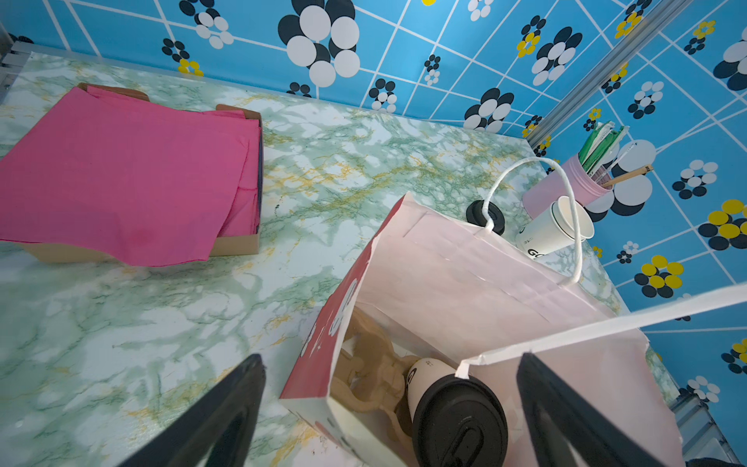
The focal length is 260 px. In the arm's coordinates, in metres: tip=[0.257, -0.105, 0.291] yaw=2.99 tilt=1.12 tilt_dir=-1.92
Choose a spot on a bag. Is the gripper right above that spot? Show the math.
Bag: at (465, 283)
Spot straight below the gripper: (294, 402)
Error right in the image ≈ 0.106 m
Error up in the image ≈ 0.075 m
Image right, in the arm's axes = (cos(yaw), sin(yaw)) = (cos(2.99), sin(2.99)) = (-0.989, 0.151)
Image up, in the arm's axes = (-sin(yaw), cos(yaw)) = (-0.151, -0.989)
Move = error right × image right + error up × image up = 0.106 × (-0.989, 0.151) + 0.075 × (-0.151, -0.989) = (-0.116, -0.058) m
Target = tip + move = (0.257, -0.105) + (-0.116, -0.058) = (0.141, -0.163) m
Length of the move = √((-0.116)² + (-0.058)²) = 0.130 m
Lined up (within 0.02 m)? 0.130 ≥ 0.02, so no
